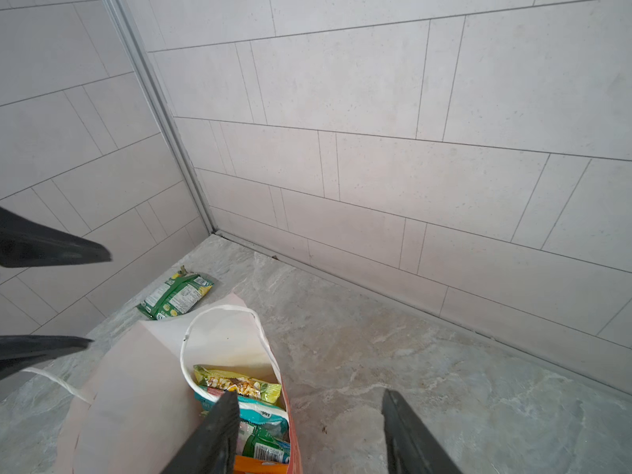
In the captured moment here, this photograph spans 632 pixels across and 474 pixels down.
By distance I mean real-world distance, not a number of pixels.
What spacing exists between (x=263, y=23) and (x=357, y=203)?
320mm

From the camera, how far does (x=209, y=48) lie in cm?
53.1

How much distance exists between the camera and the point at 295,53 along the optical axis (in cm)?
44.2

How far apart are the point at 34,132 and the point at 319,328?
68.9 cm

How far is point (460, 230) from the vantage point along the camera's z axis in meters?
0.447

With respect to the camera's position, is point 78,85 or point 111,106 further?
point 111,106

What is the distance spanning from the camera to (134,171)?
0.693 meters

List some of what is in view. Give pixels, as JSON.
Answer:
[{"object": "yellow-green packet", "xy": [237, 383]}, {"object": "teal packet", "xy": [262, 414]}]

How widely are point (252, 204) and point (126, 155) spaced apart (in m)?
0.328

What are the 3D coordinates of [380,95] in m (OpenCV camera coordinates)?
(0.093, -0.191, 0.405)

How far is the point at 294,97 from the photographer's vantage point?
1.598 ft

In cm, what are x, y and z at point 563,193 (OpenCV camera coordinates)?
(31.0, -4.9, 34.6)

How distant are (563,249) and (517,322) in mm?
161

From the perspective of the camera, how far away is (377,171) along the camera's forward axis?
18.66 inches

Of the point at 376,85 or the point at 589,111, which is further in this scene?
the point at 376,85

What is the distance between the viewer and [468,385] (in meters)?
0.445

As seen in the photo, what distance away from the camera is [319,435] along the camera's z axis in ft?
1.347

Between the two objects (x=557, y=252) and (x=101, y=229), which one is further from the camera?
(x=101, y=229)
